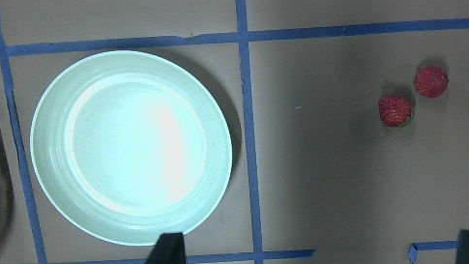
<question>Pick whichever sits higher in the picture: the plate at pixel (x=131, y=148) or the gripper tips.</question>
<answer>The plate at pixel (x=131, y=148).</answer>
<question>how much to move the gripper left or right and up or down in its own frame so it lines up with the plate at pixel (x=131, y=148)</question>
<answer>178 mm to the left, then 39 mm down.</answer>
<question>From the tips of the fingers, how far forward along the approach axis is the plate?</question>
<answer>About 301 mm.</answer>
